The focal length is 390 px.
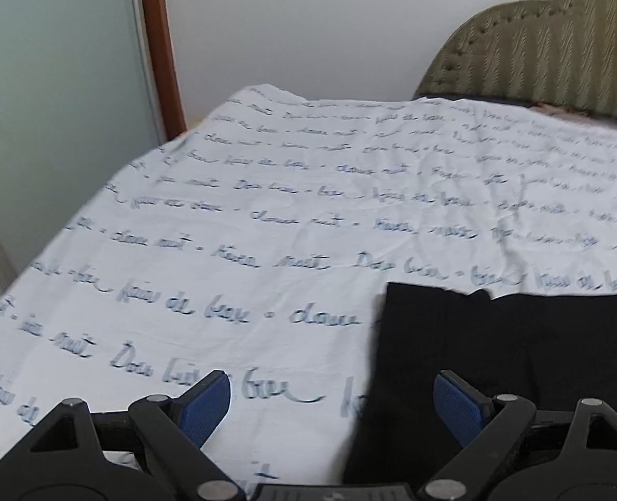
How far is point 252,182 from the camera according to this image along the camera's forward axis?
1.528 ft

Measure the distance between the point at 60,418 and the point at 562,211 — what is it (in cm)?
47.7

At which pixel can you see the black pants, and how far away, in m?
[559, 353], 0.226 m

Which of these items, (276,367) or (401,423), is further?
(276,367)

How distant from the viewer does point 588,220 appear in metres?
0.36

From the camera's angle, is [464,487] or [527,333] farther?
[527,333]

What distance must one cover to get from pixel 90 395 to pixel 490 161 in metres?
0.54

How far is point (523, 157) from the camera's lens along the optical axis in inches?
19.78

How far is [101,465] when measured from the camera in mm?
60

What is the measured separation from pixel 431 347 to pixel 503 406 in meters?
0.16

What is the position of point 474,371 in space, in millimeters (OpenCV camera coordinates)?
(107, 77, 226)

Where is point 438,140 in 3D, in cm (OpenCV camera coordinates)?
(19.3, -16.8, 54.6)

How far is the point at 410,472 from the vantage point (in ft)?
0.58

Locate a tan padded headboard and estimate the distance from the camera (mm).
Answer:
[611,37], 762 mm

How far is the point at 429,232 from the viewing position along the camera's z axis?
1.201 feet

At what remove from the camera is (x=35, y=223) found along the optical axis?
26.87 inches

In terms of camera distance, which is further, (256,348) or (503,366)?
(256,348)

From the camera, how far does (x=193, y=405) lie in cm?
10.6

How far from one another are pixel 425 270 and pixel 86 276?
314 millimetres
